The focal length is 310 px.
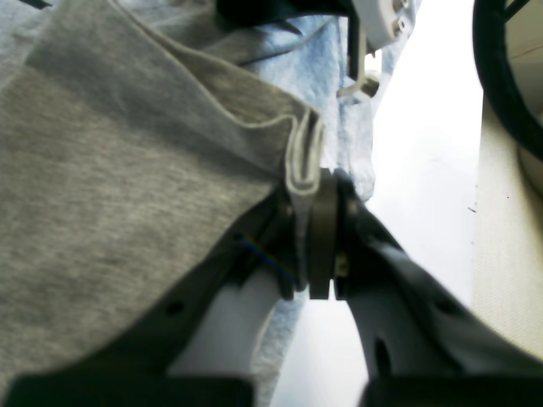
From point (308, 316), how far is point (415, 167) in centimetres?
12.5

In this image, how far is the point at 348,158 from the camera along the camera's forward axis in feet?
0.59

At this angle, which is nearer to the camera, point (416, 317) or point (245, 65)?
point (416, 317)

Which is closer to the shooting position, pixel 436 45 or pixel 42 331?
pixel 42 331

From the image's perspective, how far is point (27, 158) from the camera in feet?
0.46

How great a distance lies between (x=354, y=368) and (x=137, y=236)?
0.12m

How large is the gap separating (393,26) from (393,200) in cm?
11.3

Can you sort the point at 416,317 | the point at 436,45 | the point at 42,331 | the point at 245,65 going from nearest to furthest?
the point at 416,317 → the point at 42,331 → the point at 245,65 → the point at 436,45

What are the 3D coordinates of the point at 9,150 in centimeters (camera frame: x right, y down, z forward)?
(-10.5, -2.2, 13.9)

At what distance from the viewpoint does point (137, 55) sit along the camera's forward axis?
0.451 ft

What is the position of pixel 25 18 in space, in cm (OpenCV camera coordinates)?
(-11.4, -8.7, 15.9)

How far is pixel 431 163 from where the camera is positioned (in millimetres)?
207

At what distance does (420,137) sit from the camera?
0.21 meters

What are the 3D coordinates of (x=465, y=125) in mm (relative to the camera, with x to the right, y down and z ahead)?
(157, -63, 229)

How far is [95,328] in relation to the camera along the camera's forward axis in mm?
127

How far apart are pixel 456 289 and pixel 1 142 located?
0.24m

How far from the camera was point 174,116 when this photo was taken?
14.3 centimetres

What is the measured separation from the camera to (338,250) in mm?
96

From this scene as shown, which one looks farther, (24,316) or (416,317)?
(24,316)

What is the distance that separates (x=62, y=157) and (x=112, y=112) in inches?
1.08

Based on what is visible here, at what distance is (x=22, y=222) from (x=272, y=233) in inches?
4.26

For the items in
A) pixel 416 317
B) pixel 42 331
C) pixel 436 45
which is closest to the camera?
pixel 416 317

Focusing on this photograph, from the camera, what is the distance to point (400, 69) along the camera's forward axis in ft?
0.73
